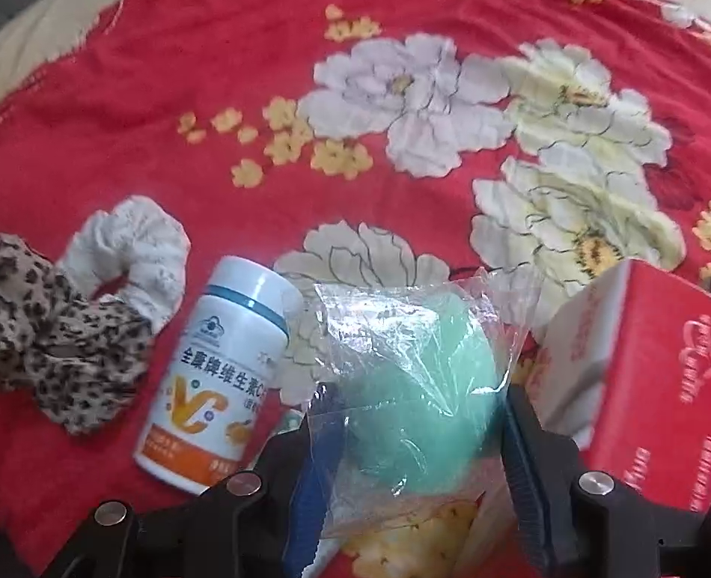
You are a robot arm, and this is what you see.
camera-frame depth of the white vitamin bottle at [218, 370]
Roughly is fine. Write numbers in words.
Eight inches.

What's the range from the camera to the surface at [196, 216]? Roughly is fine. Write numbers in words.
Eleven inches.

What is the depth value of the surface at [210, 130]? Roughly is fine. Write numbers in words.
Twelve inches.

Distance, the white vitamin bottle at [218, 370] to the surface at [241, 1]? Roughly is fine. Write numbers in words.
Fifteen inches.

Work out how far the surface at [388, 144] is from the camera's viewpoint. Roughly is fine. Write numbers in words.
Twelve inches.

